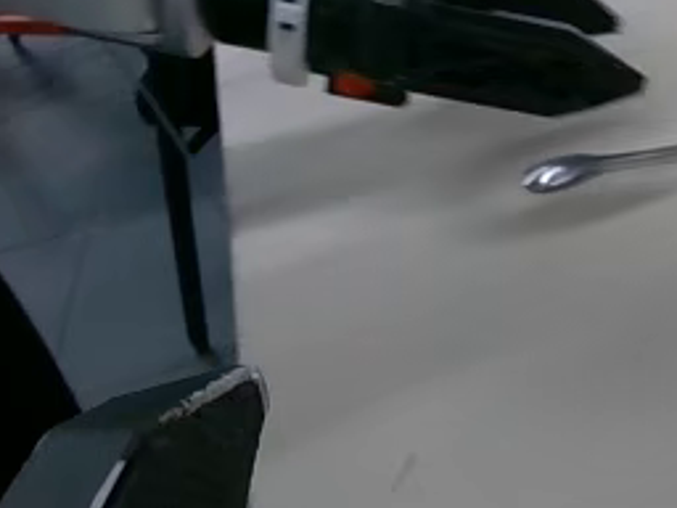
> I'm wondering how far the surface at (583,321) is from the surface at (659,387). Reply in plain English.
The distance of the surface at (659,387) from the surface at (583,321) is about 3.6 centimeters.
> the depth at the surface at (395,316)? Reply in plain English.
Measured from the camera, the surface at (395,316) is 32.4 centimeters away.
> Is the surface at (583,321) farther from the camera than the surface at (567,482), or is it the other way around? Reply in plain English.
Measured from the camera, the farther of the surface at (583,321) and the surface at (567,482) is the surface at (583,321).
